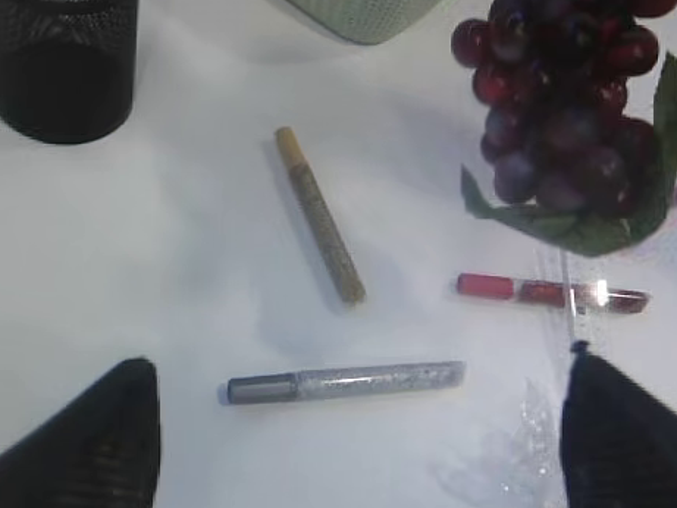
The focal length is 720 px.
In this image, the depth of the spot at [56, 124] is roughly 41 cm.
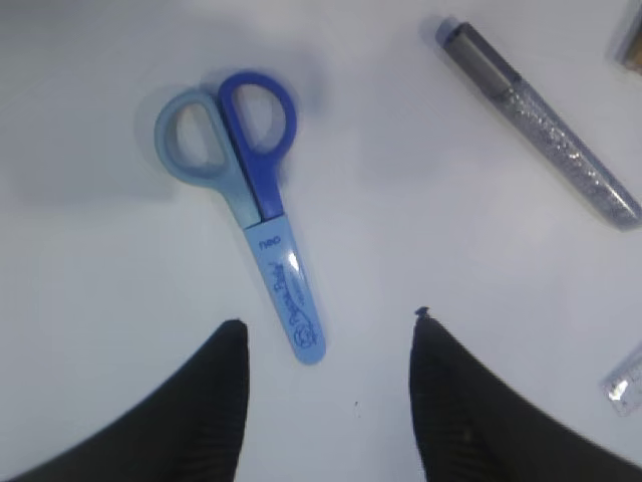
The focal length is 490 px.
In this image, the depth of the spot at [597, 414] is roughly 27 cm.
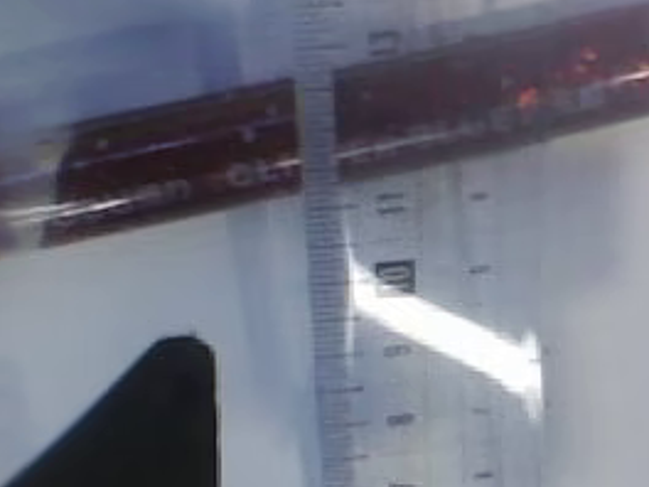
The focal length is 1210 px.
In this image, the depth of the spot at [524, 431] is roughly 16 cm.
